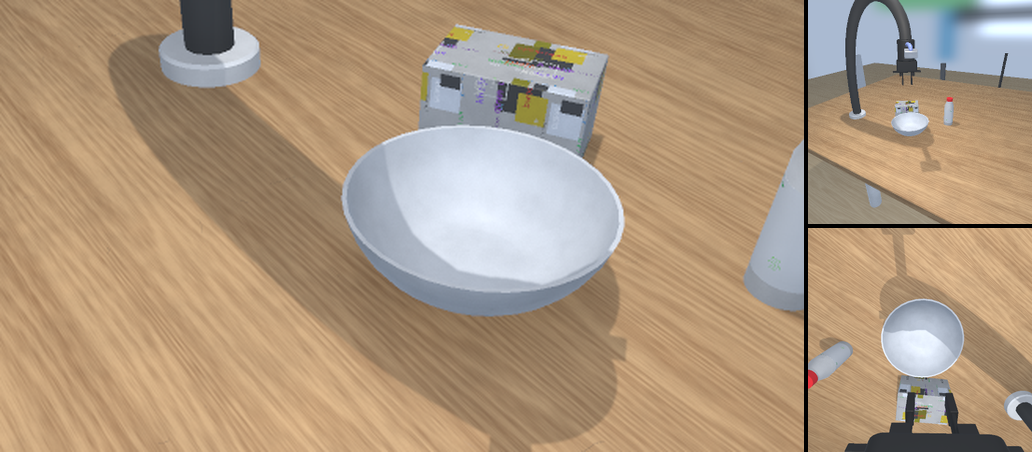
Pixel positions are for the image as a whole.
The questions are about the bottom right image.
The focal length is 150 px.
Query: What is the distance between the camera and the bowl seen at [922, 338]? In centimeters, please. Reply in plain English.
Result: The bowl seen at [922, 338] is at a depth of 37.2cm.
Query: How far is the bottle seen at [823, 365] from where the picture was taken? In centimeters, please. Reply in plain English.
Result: In camera coordinates, the bottle seen at [823, 365] has a depth of 28.0cm.
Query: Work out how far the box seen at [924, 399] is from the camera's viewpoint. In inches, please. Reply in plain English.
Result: The distance between the lens and the box seen at [924, 399] is 13.5in.
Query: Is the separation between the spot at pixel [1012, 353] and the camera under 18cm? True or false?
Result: false
